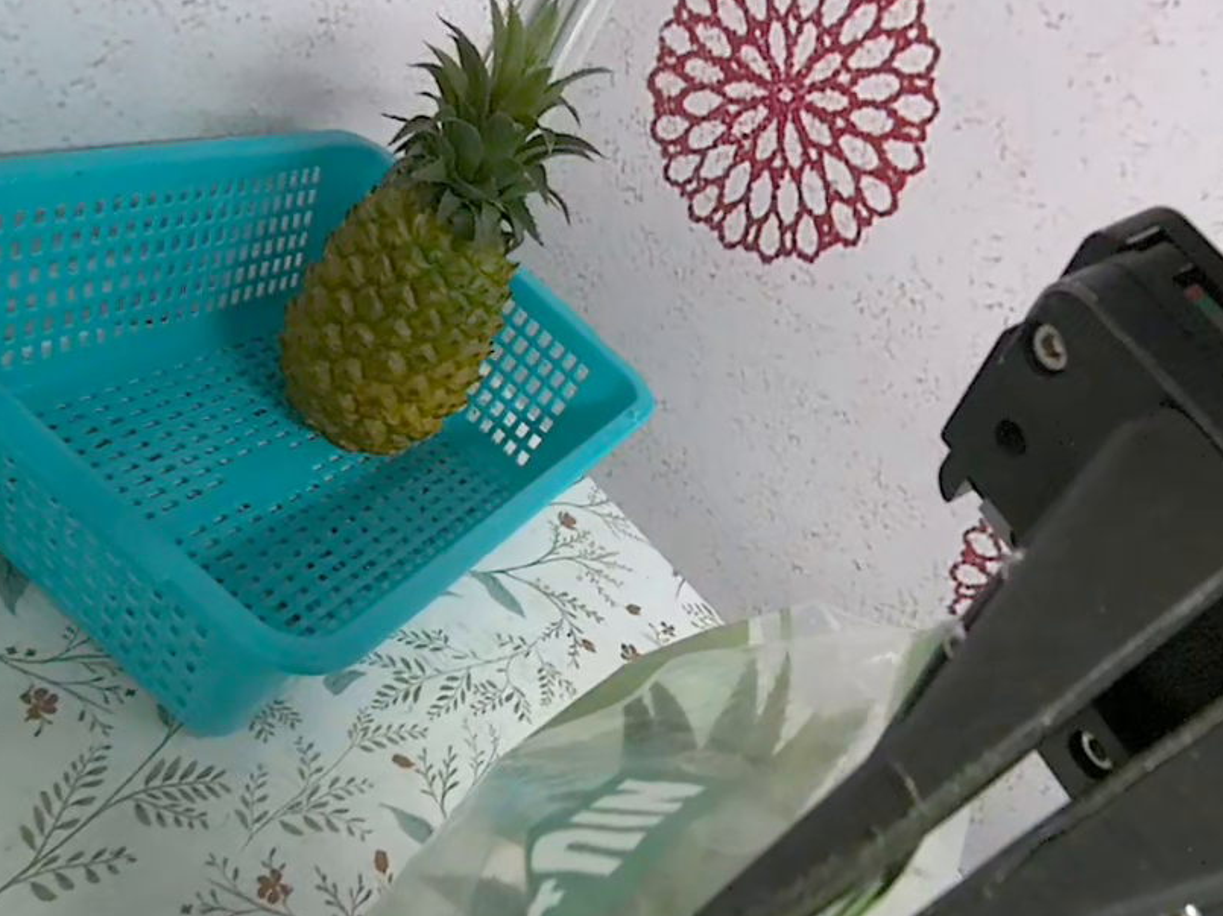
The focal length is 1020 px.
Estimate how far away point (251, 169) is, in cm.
58.5
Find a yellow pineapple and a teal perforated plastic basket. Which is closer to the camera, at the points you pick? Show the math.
Yellow pineapple: pixel (394, 321), depth ≈ 57.2 cm
Teal perforated plastic basket: pixel (70, 289), depth ≈ 51.7 cm
Depths: 51.7 < 57.2
Closer: teal perforated plastic basket
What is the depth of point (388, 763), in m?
0.468
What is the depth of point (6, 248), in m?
0.472
